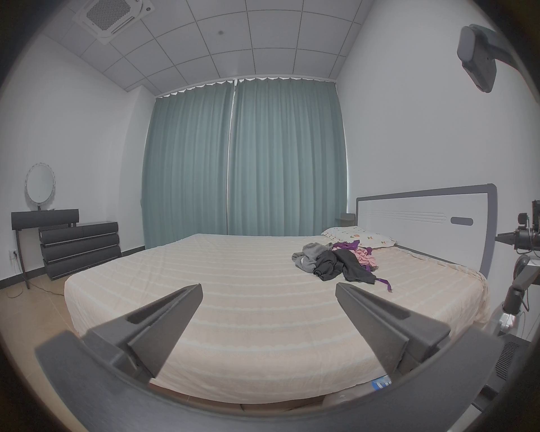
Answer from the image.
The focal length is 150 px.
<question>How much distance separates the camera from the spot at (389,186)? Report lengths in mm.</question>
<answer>1068</answer>
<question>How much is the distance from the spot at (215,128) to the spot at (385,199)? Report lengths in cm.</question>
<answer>235.4</answer>
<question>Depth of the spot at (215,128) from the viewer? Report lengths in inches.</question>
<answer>75.5</answer>
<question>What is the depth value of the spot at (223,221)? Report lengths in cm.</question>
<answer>198.9</answer>
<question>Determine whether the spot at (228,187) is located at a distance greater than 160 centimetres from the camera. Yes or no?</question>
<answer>Yes.</answer>
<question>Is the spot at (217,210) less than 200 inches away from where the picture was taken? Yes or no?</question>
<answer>Yes.</answer>
